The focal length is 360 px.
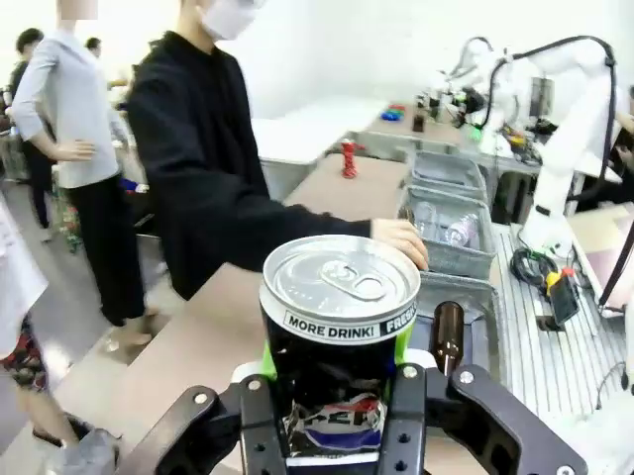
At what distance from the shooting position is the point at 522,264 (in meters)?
0.981

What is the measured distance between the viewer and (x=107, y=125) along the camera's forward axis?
117.6cm

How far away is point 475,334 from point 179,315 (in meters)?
0.538

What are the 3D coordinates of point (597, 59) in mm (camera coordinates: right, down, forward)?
(751, -492, 657)

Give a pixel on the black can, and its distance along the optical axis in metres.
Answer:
[341,297], 0.113 metres

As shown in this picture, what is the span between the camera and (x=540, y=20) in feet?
8.308

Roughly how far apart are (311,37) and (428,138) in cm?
208.6

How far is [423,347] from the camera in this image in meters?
0.565

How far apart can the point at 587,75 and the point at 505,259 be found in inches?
24.79

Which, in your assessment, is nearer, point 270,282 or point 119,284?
point 270,282

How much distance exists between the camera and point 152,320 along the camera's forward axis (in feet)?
5.793

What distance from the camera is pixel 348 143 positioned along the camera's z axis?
1130 mm

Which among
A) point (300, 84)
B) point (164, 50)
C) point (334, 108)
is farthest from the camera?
point (300, 84)

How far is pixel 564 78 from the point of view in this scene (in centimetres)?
275.7

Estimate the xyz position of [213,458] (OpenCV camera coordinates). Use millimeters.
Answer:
(-34, 71, 100)

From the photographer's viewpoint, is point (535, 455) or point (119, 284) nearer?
point (535, 455)

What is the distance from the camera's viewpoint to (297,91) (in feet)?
10.982

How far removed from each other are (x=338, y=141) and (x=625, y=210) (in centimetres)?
132.7
